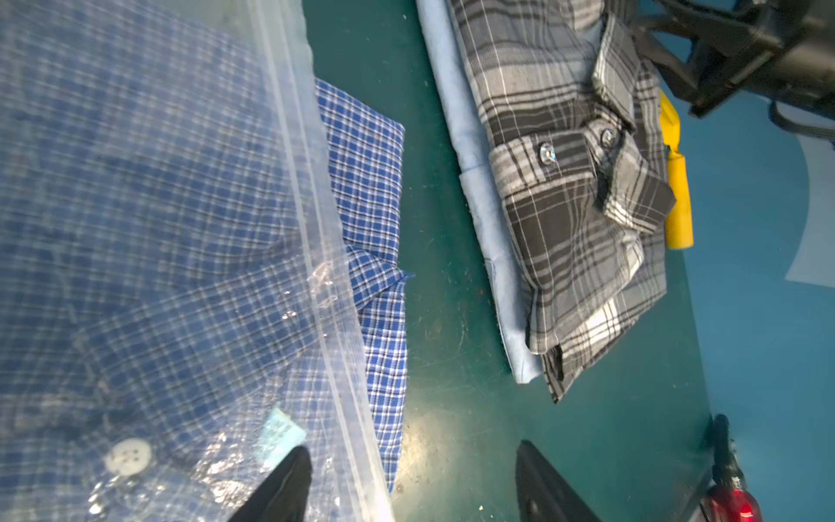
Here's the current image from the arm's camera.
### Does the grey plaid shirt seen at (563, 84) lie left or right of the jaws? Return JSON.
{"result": "right"}

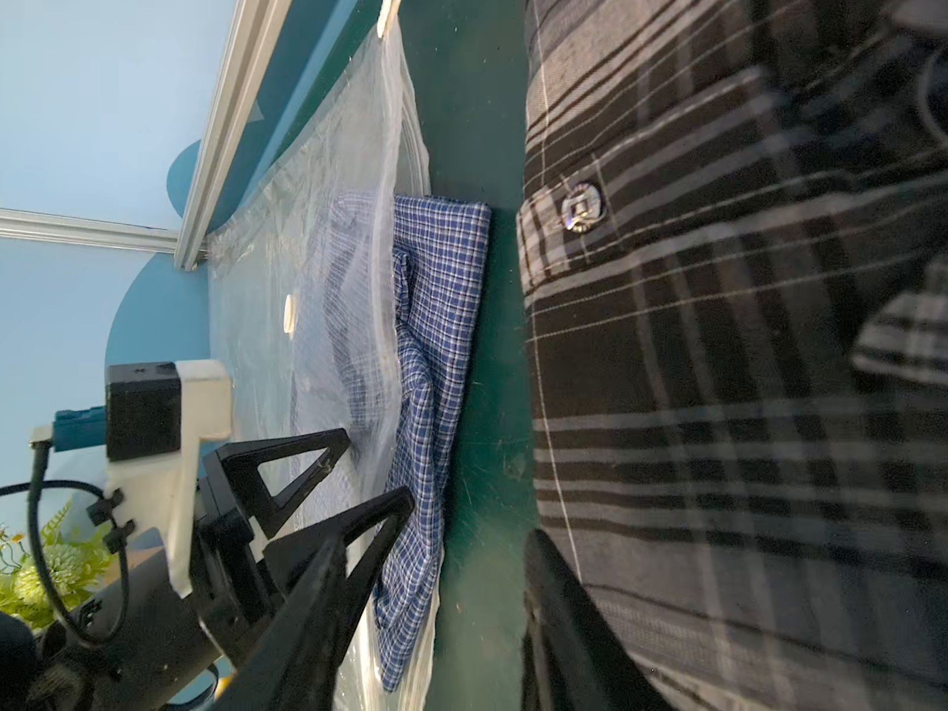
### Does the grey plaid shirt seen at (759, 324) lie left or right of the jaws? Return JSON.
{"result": "right"}

